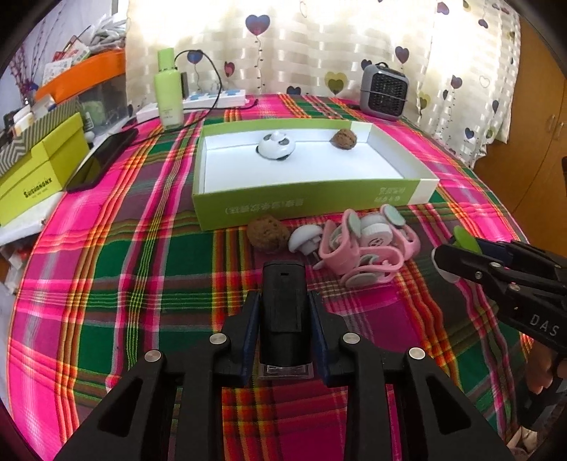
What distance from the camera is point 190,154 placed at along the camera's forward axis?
0.800ft

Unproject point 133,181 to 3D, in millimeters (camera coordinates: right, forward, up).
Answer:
(-181, 211, 72)

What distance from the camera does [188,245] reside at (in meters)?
0.157

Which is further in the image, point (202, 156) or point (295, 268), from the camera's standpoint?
point (202, 156)

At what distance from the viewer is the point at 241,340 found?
78mm

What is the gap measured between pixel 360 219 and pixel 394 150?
162mm

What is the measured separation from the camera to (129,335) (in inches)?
4.20

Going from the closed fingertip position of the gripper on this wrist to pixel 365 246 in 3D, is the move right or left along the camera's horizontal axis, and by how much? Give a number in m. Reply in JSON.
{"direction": "right", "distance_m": 0.058}

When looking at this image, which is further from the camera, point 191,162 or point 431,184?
point 191,162

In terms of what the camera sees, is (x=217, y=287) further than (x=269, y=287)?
Yes

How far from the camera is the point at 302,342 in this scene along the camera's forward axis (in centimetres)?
10.0

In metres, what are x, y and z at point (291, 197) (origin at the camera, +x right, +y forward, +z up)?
(0.006, 0.159, 0.033)

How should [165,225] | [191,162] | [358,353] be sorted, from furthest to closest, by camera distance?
[191,162] → [165,225] → [358,353]

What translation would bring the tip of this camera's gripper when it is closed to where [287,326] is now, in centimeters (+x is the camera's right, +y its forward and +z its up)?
(0.2, -3.0, -0.7)

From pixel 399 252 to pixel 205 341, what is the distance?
5.34 inches

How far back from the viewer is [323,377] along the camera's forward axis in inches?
2.66

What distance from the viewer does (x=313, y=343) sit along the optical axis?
97 mm

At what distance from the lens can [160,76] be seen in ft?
0.770

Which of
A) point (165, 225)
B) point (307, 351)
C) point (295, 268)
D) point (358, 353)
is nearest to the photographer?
point (358, 353)

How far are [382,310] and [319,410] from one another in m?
0.076

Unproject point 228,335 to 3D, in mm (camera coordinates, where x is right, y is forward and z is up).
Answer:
(-22, 81, -38)

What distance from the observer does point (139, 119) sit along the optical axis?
353 mm

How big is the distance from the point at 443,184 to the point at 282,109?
1.071 feet

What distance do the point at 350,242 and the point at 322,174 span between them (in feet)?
0.401

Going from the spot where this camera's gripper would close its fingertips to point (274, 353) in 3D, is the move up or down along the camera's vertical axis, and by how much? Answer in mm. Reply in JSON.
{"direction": "down", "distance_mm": 20}

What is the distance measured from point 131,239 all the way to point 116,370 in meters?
0.110

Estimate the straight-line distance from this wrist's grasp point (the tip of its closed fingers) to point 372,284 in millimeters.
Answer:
65
